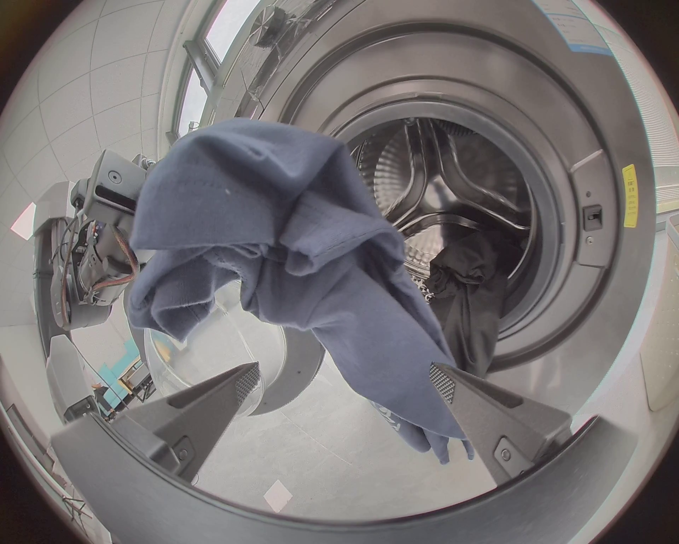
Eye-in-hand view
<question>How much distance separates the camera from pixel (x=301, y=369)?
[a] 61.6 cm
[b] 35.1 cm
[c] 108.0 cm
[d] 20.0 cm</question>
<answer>[b] 35.1 cm</answer>
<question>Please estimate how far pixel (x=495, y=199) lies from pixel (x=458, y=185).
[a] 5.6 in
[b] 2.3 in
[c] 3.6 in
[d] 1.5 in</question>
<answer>[c] 3.6 in</answer>
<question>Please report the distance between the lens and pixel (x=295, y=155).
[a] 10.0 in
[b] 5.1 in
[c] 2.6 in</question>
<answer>[c] 2.6 in</answer>
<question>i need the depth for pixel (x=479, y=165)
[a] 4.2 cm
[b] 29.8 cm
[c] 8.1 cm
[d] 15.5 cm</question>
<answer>[b] 29.8 cm</answer>
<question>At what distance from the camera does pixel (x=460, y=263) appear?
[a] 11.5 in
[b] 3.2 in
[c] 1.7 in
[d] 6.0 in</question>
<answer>[a] 11.5 in</answer>
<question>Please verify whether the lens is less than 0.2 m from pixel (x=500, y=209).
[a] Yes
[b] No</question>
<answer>[b] No</answer>
